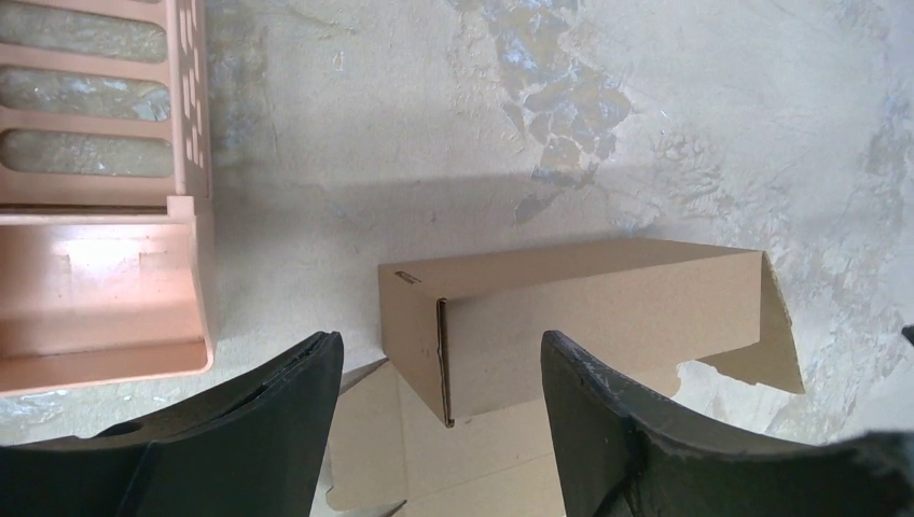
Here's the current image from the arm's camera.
distance, fingertips to the box @ (661, 302):
0.114 meters
